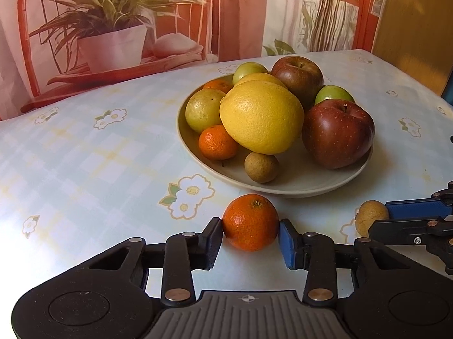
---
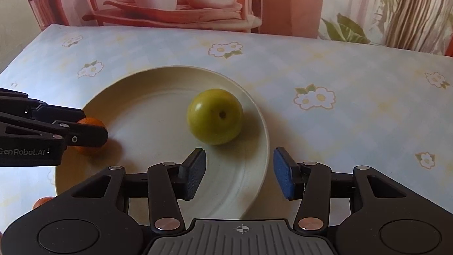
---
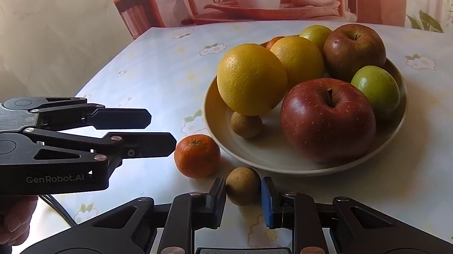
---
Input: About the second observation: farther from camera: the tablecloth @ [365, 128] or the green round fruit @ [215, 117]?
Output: The tablecloth is further.
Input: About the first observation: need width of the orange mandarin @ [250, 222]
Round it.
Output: About 3cm, judging by the image.
